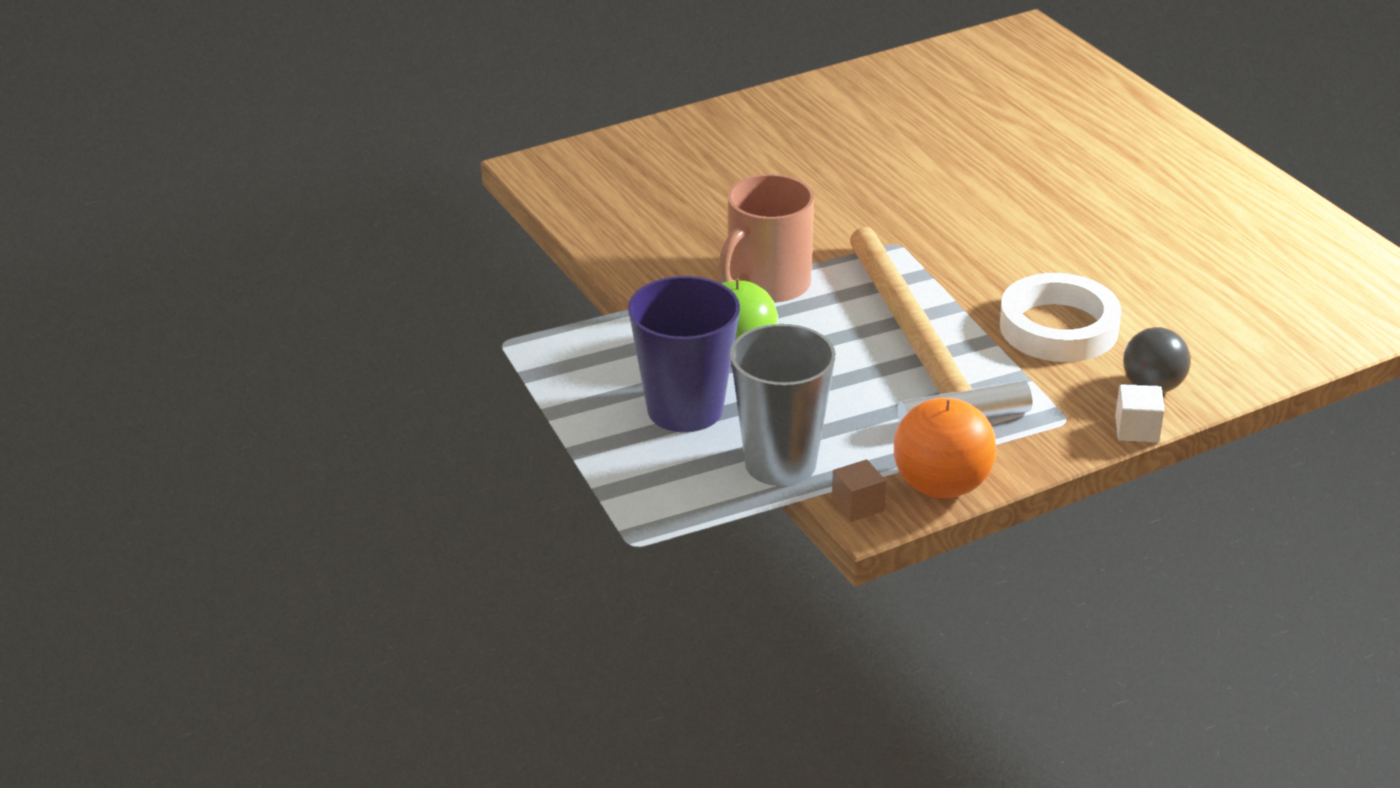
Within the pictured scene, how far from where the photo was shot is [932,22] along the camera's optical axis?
395.4cm

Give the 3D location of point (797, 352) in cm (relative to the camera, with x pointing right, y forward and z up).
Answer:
(7.9, 175.2, 3.4)

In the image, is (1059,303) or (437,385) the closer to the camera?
(1059,303)

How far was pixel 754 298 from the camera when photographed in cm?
186.3

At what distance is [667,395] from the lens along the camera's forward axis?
1.79 meters

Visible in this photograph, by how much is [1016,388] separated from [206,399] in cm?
155.1

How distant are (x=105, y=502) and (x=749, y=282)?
1295 millimetres

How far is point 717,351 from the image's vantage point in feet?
5.78

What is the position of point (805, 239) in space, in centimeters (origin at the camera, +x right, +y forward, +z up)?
(9.5, 194.4, 13.8)

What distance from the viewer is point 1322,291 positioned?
6.487ft

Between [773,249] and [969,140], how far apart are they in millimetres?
364

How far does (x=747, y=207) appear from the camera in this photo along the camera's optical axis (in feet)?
6.52

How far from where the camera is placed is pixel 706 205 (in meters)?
2.10

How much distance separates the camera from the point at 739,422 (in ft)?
5.73

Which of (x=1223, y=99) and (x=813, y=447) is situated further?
(x=1223, y=99)

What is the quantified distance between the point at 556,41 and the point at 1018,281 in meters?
2.10

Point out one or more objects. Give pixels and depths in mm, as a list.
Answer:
- cube (1139, 413): 1781 mm

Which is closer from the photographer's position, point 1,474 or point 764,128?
point 764,128
